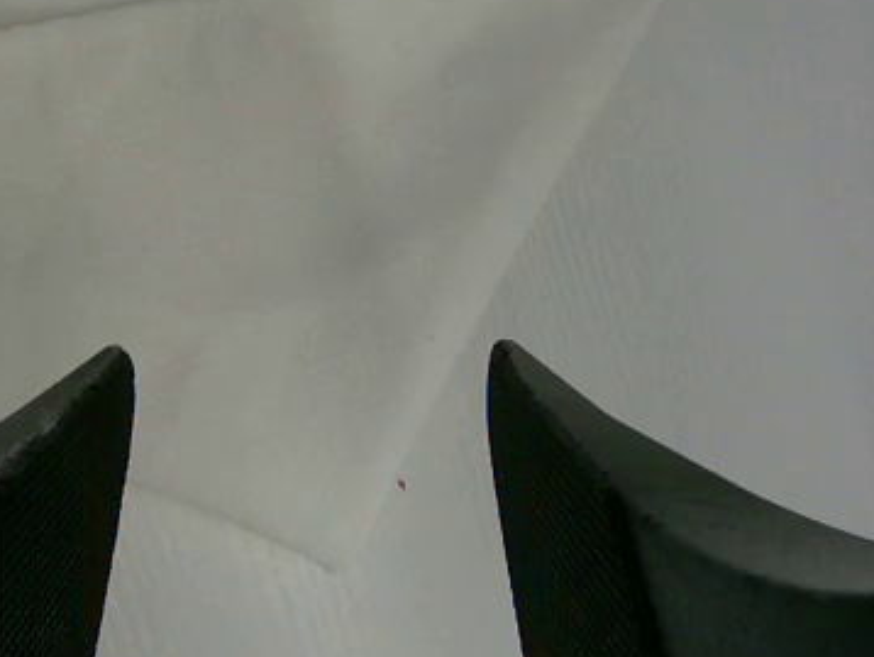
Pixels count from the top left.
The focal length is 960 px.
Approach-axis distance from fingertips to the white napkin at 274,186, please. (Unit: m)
0.104 metres
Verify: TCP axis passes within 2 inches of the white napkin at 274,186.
No
